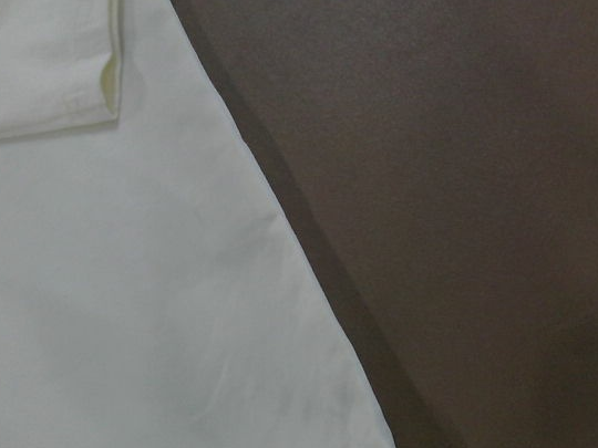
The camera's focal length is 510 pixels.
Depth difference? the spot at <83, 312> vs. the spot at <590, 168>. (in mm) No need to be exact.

40

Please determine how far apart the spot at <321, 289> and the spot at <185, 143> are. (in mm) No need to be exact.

84

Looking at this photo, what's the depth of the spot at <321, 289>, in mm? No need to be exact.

189

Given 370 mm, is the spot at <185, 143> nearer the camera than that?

yes

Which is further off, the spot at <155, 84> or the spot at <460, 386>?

spot at <155, 84>

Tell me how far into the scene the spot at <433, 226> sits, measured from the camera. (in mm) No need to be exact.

182

